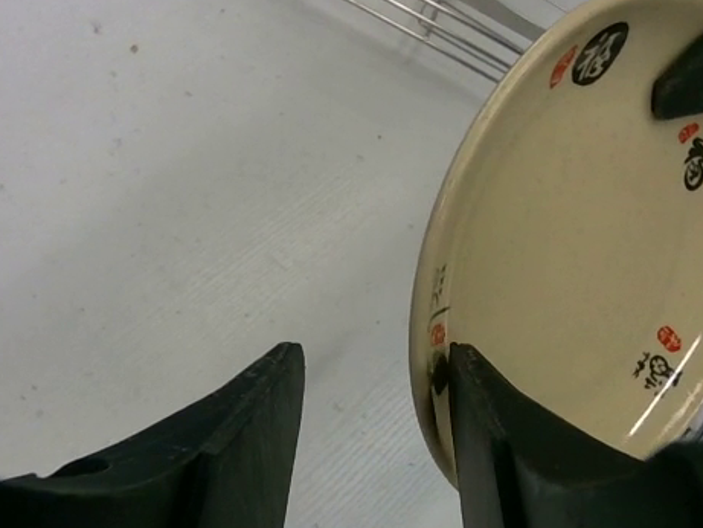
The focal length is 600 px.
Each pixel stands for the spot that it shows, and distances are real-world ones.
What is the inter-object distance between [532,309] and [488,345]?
1.9 cm

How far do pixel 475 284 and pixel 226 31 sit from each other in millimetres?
365

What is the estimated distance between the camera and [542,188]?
154mm

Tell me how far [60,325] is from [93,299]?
0.079 feet

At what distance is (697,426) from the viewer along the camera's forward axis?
1.554ft

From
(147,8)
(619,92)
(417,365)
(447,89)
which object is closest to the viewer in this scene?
(417,365)

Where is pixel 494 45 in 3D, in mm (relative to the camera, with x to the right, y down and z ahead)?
(122, -185, 504)

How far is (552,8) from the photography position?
1.731ft

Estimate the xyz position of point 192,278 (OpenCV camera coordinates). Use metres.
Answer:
(-0.103, 0.010, 0.399)

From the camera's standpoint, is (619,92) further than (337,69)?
No

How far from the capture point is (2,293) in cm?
37.0

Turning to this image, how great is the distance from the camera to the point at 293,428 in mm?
132

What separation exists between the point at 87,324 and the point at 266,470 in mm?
310

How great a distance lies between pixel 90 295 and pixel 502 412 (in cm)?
34.3

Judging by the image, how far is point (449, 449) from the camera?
5.52 inches

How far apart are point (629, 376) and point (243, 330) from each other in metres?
0.264

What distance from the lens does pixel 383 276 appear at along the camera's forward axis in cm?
43.3

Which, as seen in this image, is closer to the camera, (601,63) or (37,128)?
(601,63)

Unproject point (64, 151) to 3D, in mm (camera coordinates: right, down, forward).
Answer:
(-183, -71, 397)

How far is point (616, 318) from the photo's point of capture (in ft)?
0.609

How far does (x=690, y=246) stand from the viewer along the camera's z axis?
0.191 meters

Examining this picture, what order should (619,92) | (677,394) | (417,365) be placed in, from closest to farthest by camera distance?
(417,365) → (619,92) → (677,394)

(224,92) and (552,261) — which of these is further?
(224,92)
